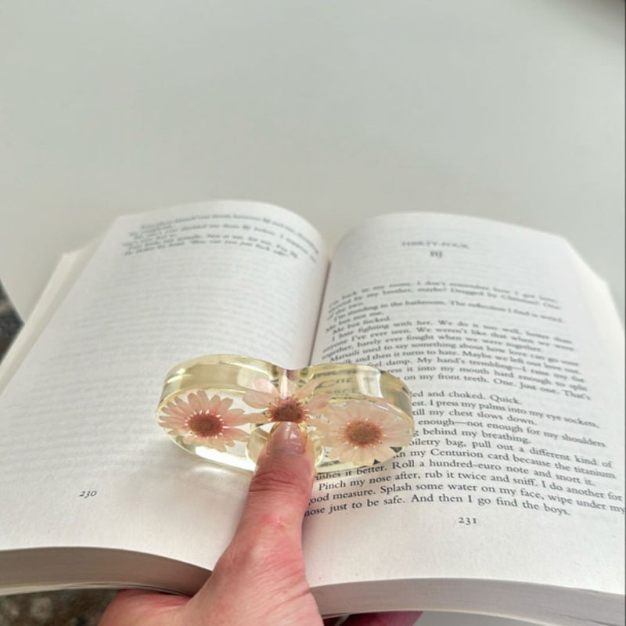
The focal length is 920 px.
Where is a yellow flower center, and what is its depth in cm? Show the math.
Pixel: (363, 433)
Edges: (343, 433), (382, 434)
Apparent span = sqrt((382 - 343)**2 + (434 - 433)**2) = 39 px
Actual span ~ 1.3 cm
Depth = focal length * actual span / apparent span = 920 * 1.3 / 39 = 30.7 cm
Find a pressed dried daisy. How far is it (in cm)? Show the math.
Pixel: (362, 432)
Edges: (318, 432), (412, 431)
Apparent span = sqrt((412 - 318)**2 + (432 - 431)**2) = 94 px
Actual span ~ 3.1 cm
Depth = focal length * actual span / apparent span = 920 * 3.1 / 94 = 30.3 cm
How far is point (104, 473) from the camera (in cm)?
31.5
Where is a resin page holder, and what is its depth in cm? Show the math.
Pixel: (278, 394)
Edges: (160, 404), (411, 418)
Apparent span = sqrt((411 - 160)**2 + (418 - 404)**2) = 251 px
Actual span ~ 8.3 cm
Depth = focal length * actual span / apparent span = 920 * 8.3 / 251 = 30.4 cm
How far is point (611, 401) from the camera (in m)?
0.360
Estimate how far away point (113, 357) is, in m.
0.357
